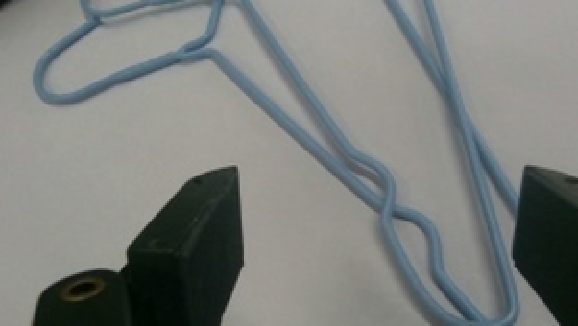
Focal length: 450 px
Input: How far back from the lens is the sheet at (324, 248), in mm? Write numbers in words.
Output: One hundred seventy-nine millimetres.
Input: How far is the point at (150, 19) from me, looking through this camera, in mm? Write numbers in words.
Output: Two hundred seventy-one millimetres.
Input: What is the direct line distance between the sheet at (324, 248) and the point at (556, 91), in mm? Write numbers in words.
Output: One hundred twenty-five millimetres.
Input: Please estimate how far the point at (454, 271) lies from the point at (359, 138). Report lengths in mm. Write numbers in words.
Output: Seventy-one millimetres.
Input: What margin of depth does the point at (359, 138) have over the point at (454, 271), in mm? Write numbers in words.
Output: Thirty-eight millimetres.
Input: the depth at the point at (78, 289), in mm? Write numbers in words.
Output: Sixty-nine millimetres.
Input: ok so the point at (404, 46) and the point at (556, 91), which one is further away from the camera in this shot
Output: The point at (404, 46).
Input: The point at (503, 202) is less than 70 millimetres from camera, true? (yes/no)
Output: No.
